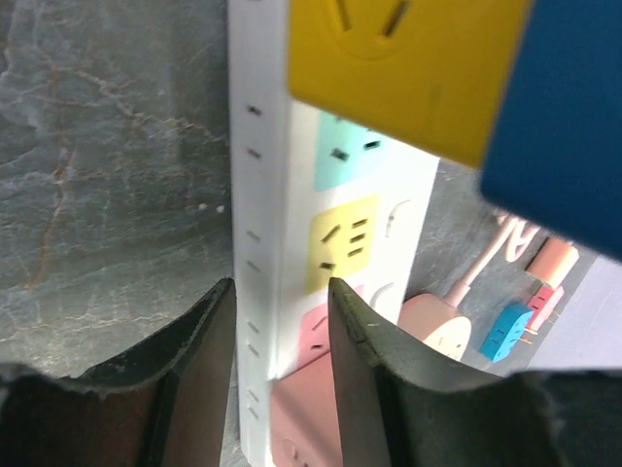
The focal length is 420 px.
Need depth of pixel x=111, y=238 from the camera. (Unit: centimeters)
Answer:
Somewhere near 12.4cm.
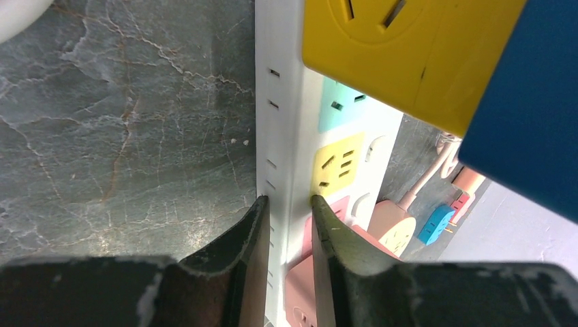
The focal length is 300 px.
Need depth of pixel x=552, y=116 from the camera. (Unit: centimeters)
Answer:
Somewhere near 4.4cm.
